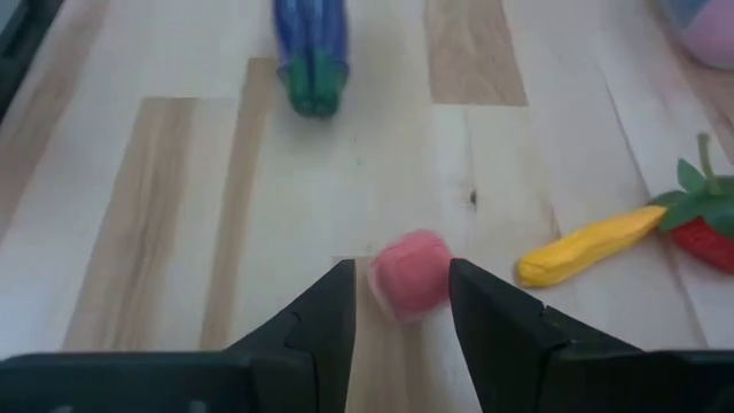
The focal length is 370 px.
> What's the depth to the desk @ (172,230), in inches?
5.5in
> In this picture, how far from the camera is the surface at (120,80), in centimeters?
16.9cm
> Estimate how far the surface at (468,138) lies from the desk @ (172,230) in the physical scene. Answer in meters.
0.127m
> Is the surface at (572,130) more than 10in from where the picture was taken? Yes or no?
No
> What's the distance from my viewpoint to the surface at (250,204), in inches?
5.7in
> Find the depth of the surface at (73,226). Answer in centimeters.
13.8cm
